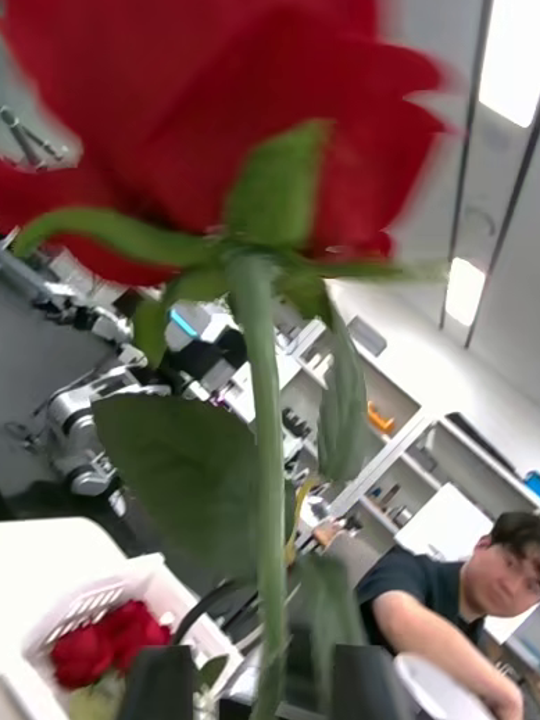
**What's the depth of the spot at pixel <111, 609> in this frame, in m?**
The depth is 0.731 metres.

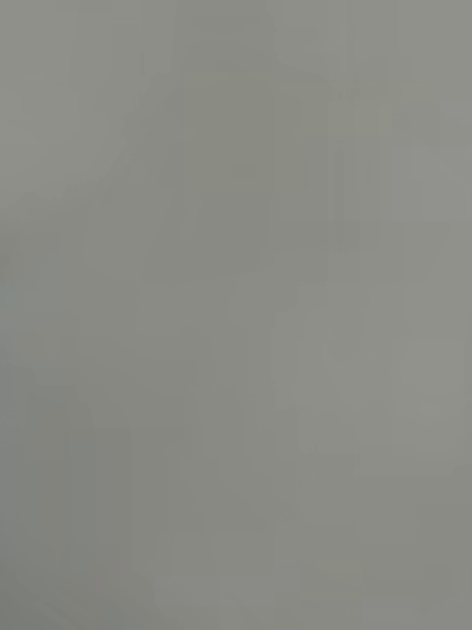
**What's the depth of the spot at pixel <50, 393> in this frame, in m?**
The depth is 0.335 metres.

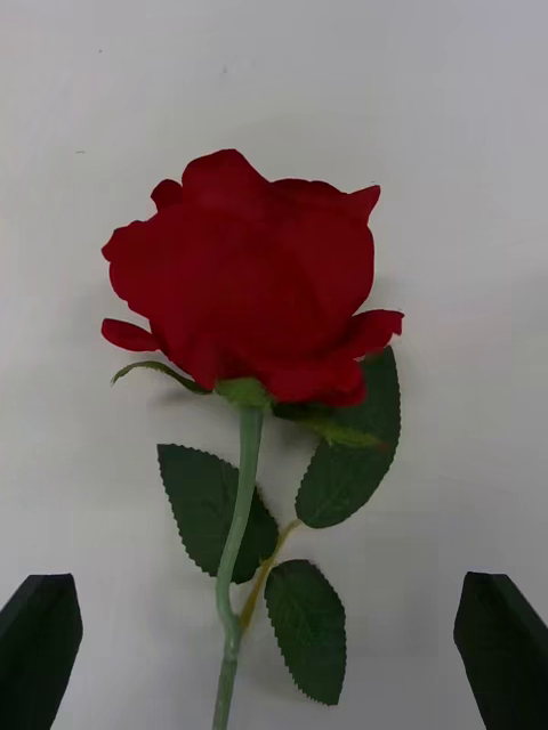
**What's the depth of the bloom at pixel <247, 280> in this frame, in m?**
The depth is 0.114 metres.

